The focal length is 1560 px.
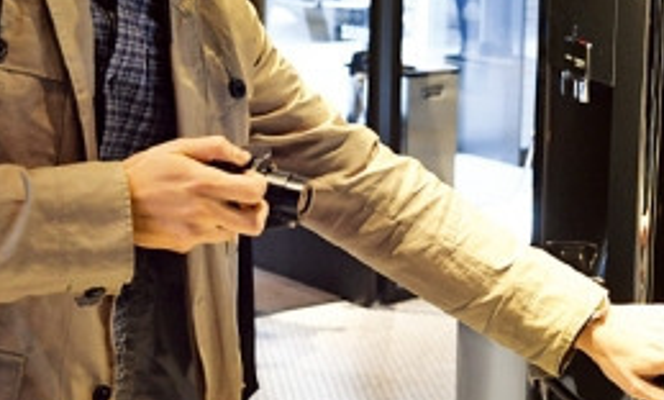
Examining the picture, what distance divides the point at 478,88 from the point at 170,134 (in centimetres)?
460

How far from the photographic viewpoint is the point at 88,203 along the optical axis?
4.58ft

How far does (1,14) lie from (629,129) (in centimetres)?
110

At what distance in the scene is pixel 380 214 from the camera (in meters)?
1.85

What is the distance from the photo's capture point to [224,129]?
5.63ft

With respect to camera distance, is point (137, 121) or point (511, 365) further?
point (511, 365)

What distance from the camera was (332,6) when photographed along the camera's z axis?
18.2ft

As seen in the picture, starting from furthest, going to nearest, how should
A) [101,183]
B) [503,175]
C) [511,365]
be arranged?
[503,175], [511,365], [101,183]

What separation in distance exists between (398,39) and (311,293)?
938 mm

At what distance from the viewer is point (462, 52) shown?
6065 millimetres

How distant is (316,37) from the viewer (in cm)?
561

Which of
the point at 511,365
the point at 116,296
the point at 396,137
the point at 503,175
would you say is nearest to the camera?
the point at 116,296

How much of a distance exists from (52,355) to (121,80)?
29 cm

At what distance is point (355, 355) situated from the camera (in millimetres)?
4767

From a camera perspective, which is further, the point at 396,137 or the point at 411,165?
the point at 396,137

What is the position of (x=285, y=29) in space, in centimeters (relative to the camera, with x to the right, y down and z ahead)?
(-17, -62, 566)

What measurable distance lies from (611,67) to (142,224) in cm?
110

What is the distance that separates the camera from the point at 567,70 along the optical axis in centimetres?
247

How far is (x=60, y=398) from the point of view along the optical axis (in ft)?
5.10

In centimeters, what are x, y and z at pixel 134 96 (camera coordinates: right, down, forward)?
(-20, -11, 164)

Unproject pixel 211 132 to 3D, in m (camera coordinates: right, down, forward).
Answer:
(-0.13, -0.07, 1.68)

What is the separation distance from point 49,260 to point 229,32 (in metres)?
0.43

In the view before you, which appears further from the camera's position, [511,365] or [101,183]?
[511,365]
